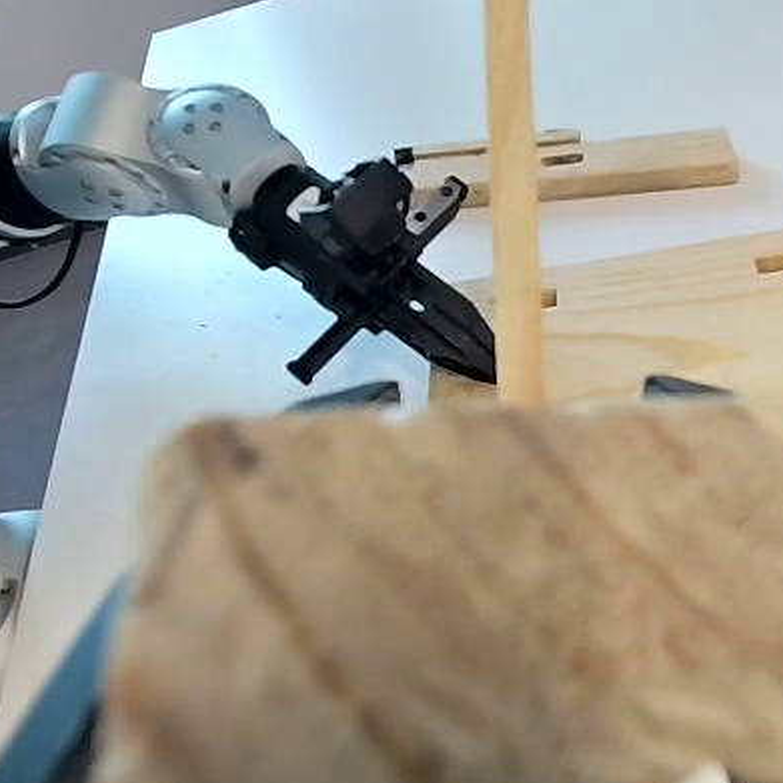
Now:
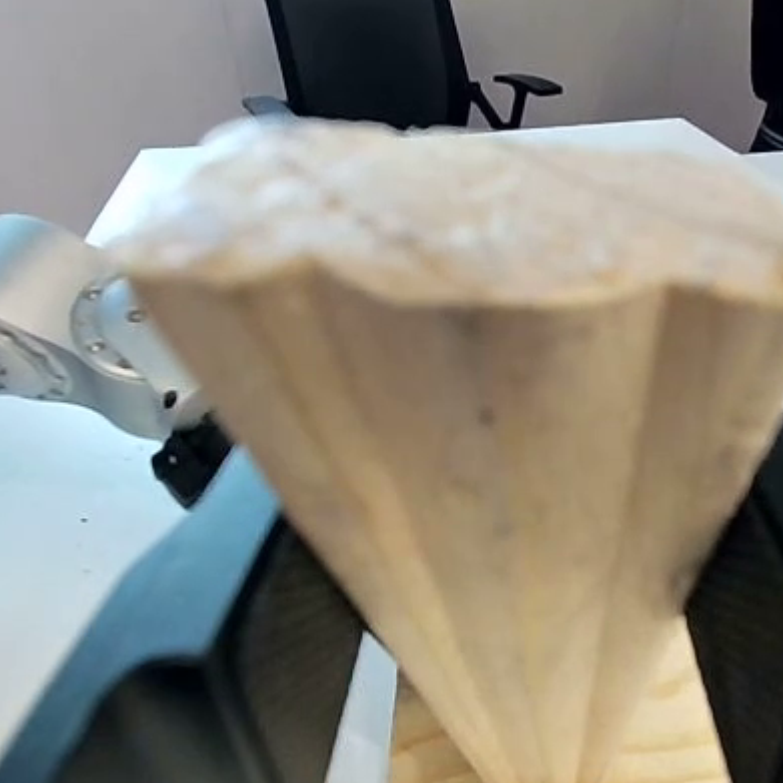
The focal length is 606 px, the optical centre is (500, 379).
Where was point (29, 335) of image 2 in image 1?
[125, 159]
